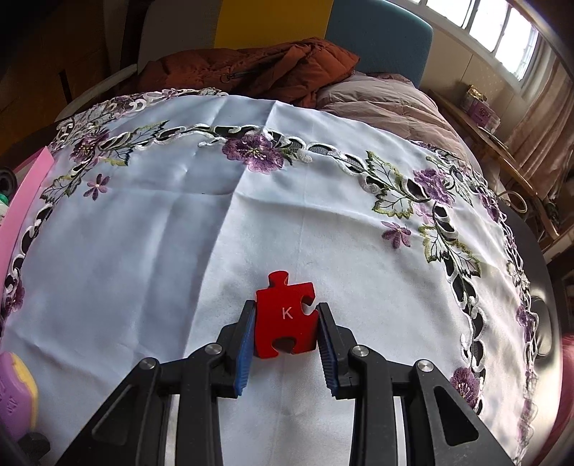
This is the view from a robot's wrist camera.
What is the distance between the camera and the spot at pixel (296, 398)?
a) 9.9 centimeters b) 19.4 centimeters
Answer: a) 9.9 centimeters
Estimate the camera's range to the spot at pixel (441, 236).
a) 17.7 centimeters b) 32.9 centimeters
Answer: a) 17.7 centimeters
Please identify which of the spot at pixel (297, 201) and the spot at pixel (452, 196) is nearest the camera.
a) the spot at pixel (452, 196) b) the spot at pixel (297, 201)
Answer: b) the spot at pixel (297, 201)
